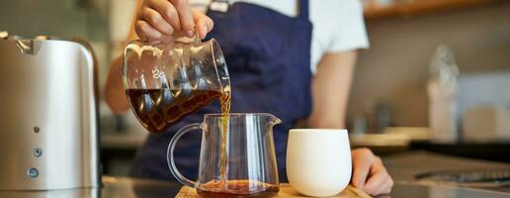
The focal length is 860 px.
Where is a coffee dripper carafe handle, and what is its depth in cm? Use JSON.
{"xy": [171, 153], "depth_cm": 105.5}
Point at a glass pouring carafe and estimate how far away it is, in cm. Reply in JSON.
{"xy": [172, 79], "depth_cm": 108.0}
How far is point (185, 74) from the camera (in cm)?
108.4
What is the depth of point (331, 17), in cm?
159.9
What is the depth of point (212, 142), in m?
1.04
